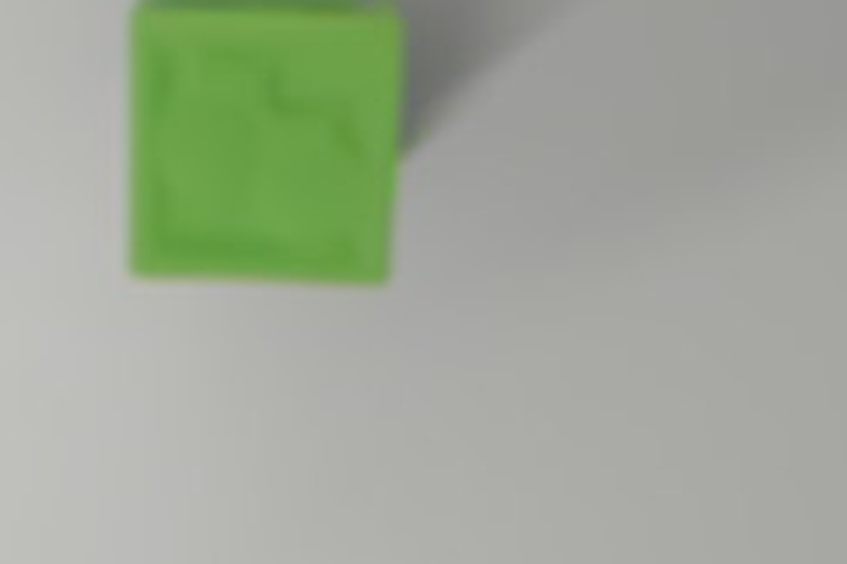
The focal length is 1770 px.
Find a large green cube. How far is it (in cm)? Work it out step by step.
Position in the image: (264, 127)
Endpoints: (134, 134), (400, 134)
Apparent size = 400 - 134 = 266 px
Real size ≈ 5.3 cm
Distance from the camera = focal length × real size / apparent size = 1770 × 5.3 / 266 = 35.3 cm
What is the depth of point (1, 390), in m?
0.48
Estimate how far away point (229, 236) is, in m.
0.36
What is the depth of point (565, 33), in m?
0.45
